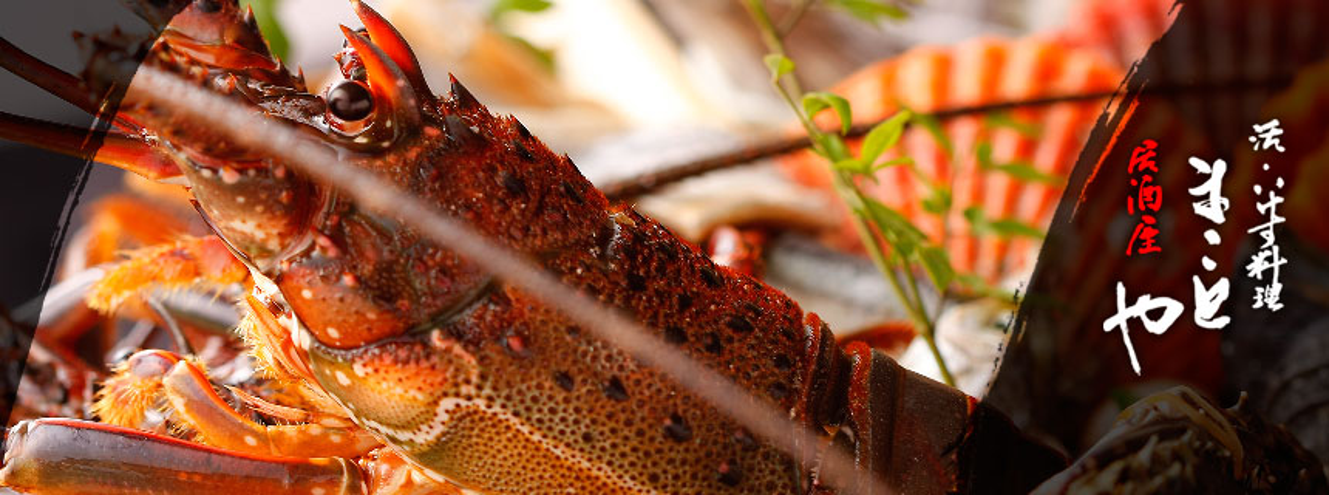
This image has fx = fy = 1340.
The real width of the orange striped shell seen at (966, 132) is roughly seven centimetres.
